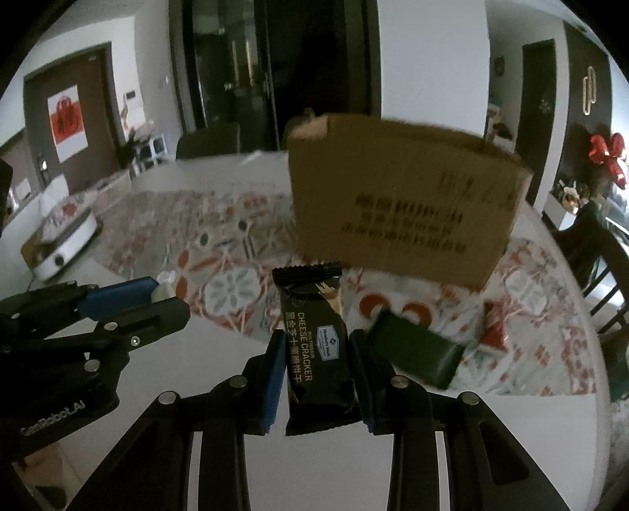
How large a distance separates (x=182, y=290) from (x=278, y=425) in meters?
0.204

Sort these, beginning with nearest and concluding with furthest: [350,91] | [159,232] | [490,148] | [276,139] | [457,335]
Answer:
[457,335]
[490,148]
[159,232]
[350,91]
[276,139]

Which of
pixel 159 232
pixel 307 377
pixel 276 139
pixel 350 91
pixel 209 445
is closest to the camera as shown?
pixel 209 445

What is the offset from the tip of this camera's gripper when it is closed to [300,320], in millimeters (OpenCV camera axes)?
(-10, -12, -15)

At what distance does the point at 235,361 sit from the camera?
0.658ft

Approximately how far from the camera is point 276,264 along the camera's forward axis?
0.295 metres

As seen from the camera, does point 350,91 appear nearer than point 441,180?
No

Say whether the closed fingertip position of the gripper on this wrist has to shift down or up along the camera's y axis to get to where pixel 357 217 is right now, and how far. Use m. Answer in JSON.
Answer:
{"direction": "up", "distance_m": 0.088}

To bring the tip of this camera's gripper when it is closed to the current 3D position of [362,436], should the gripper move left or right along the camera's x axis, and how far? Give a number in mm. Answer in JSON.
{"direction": "right", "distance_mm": 32}

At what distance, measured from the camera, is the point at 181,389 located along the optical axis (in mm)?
177

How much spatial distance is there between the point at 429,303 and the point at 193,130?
214.9cm

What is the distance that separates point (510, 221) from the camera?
17.1cm

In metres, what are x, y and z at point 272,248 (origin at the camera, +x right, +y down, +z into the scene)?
(-0.062, -0.029, 0.320)

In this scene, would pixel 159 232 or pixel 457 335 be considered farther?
pixel 159 232

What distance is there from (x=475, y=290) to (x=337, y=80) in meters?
1.543

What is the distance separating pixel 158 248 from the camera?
0.348m

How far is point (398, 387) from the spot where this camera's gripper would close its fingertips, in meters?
0.064

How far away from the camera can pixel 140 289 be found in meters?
0.120

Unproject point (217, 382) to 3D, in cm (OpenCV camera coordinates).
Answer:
(-8.9, 9.8, 18.4)

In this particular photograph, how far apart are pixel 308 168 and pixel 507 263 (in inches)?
11.78

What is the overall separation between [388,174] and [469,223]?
0.292 ft

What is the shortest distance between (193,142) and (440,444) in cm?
112.7

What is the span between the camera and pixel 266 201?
42.9cm

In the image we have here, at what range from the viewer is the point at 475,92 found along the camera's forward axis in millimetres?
813

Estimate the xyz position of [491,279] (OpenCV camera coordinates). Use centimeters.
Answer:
(22.1, 1.1, 25.1)

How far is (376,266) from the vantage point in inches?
10.55
